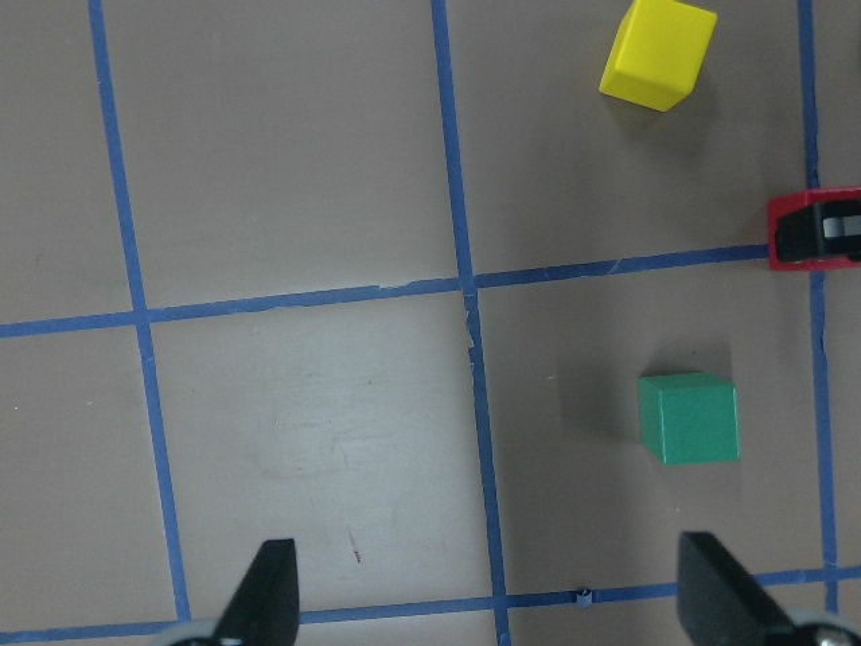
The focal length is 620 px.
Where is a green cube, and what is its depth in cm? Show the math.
Pixel: (689, 411)
Edge pixels: (640, 421), (737, 415)
Size in the image = sqrt((737 - 640)**2 + (421 - 415)**2) = 97 px
Real size ~ 6.3 cm
Depth = focal length * real size / size in the image = 620 * 6.3 / 97 = 40.3 cm
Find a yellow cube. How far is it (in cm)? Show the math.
Pixel: (665, 34)
Edge pixels: (616, 38), (699, 66)
Size in the image = sqrt((699 - 616)**2 + (66 - 38)**2) = 88 px
Real size ~ 5.3 cm
Depth = focal length * real size / size in the image = 620 * 5.3 / 88 = 37.3 cm
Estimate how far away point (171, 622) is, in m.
0.48
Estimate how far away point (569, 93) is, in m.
0.43
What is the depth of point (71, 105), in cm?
44.6
